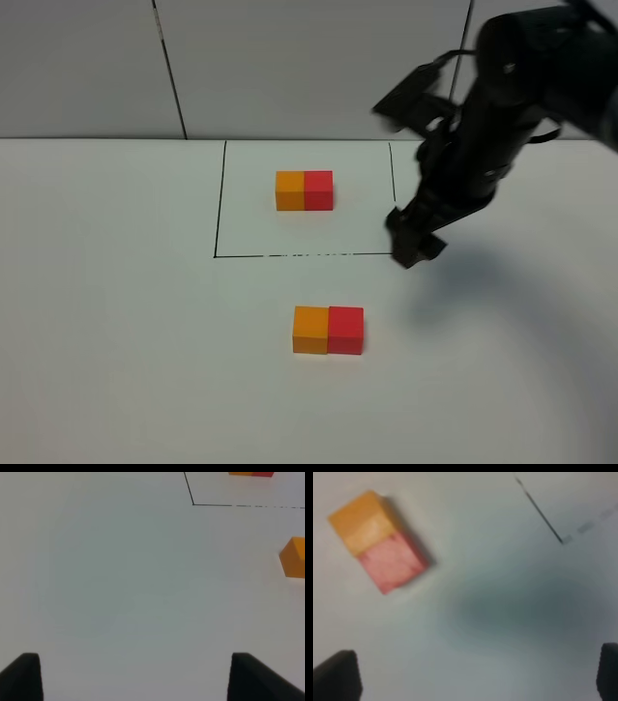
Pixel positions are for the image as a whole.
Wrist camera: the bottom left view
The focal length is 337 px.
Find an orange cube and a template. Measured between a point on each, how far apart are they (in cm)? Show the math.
Orange cube: at (293, 557), depth ≈ 45.6 cm
Template: at (215, 490), depth ≈ 55.8 cm
Offset across the image ≈ 14.0 cm
Depth offset = 55.8 - 45.6 = 10.2 cm
Distance = √(offset across the image² + depth offset²) = √(14.0² + 10.2²) = 17.3 cm
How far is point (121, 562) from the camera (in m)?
0.443
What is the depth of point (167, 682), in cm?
34.9
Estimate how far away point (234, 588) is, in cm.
43.6
